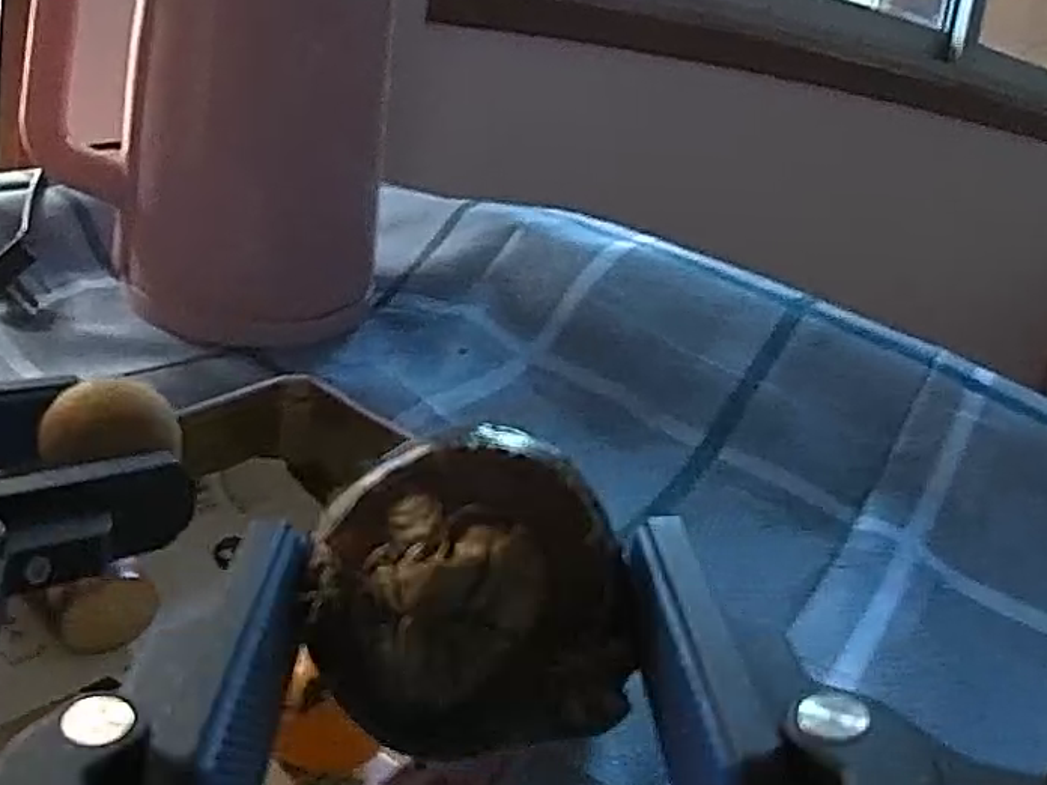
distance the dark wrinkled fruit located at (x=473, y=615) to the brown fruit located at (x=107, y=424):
0.091 metres
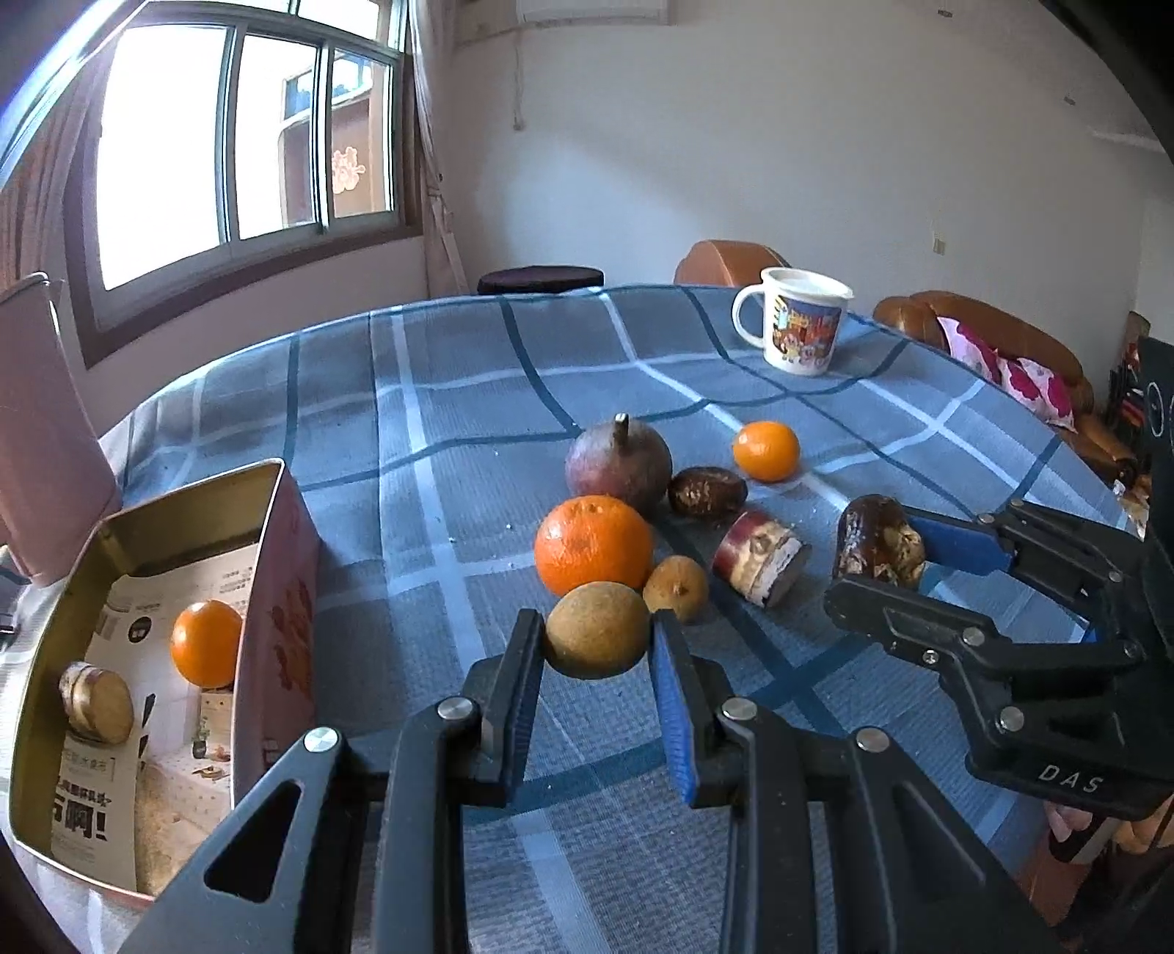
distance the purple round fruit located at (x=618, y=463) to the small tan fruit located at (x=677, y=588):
0.065 metres
